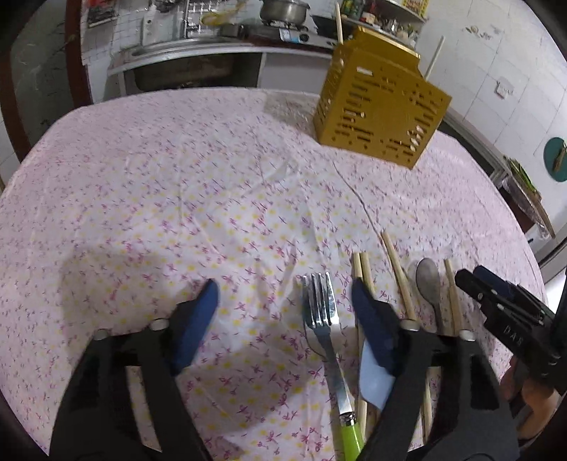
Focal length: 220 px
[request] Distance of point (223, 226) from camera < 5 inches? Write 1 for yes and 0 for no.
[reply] 0
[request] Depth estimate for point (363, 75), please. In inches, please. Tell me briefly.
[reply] Looks like 7.1 inches.
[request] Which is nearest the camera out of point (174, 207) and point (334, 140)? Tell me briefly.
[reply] Point (174, 207), by the look of it.
